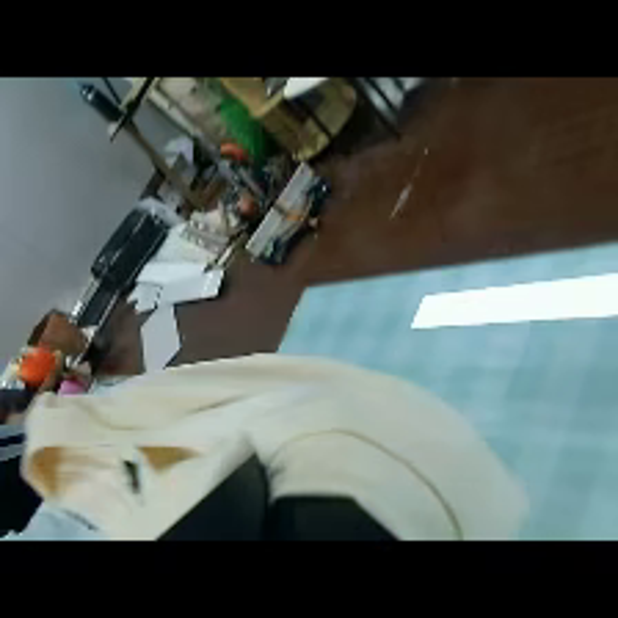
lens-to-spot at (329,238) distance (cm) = 258
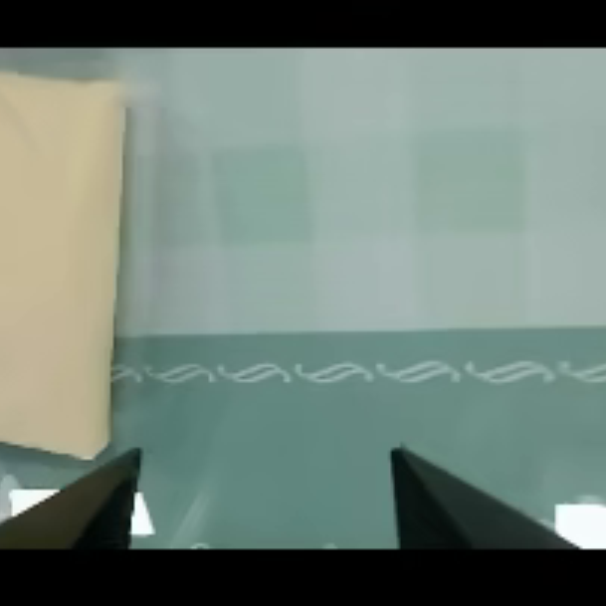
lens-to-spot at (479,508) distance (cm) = 15
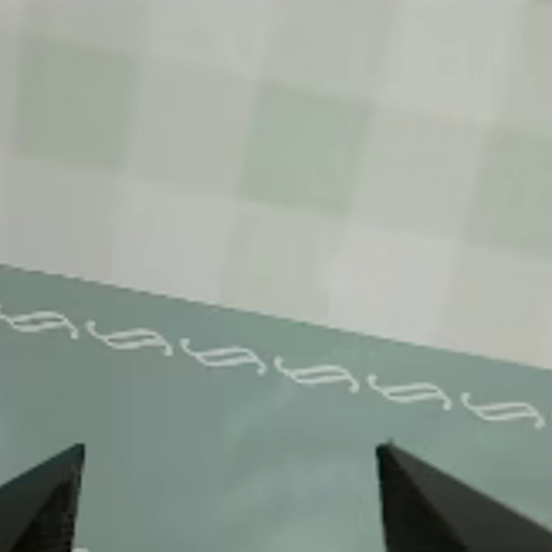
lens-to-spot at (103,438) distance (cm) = 29
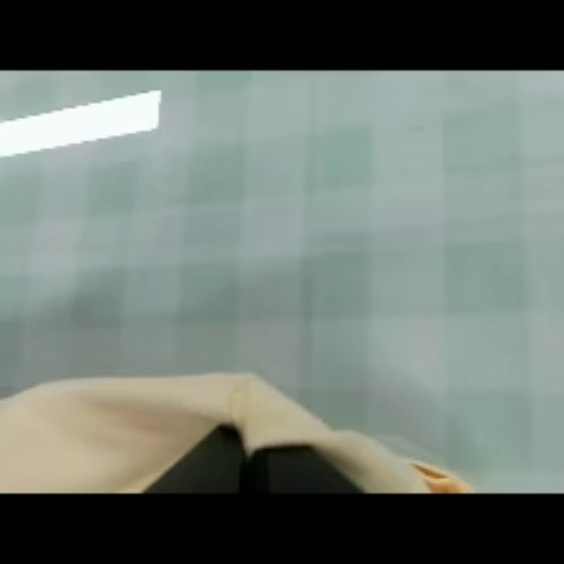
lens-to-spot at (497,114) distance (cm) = 31
